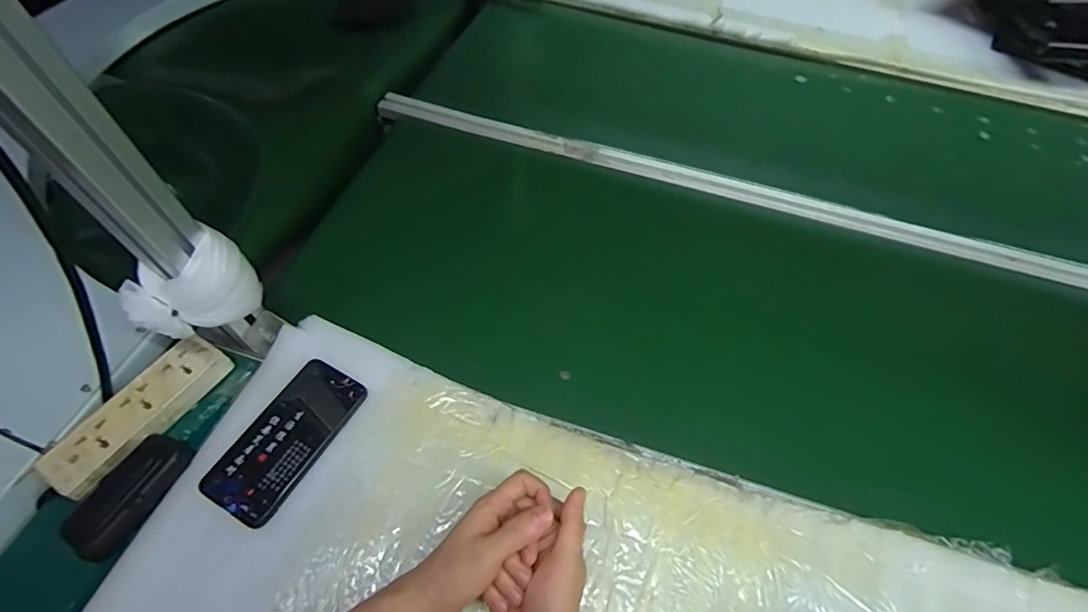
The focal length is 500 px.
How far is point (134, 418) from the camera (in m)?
0.478
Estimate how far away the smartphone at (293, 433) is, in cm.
48.7
